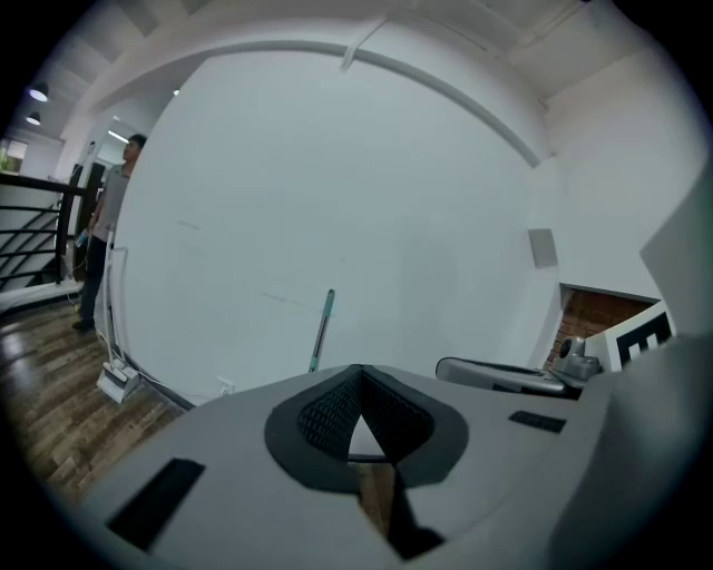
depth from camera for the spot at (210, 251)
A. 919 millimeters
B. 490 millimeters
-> B. 490 millimeters
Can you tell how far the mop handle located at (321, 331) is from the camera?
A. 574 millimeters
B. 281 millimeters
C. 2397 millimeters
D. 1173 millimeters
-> A. 574 millimeters
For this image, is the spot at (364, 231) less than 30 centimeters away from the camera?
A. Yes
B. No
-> B. No
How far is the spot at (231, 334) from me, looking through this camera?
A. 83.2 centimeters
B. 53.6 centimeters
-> B. 53.6 centimeters
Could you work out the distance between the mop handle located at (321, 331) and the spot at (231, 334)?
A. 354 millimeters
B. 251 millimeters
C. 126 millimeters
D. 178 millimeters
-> A. 354 millimeters
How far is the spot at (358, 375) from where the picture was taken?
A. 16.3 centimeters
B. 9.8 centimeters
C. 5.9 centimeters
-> B. 9.8 centimeters
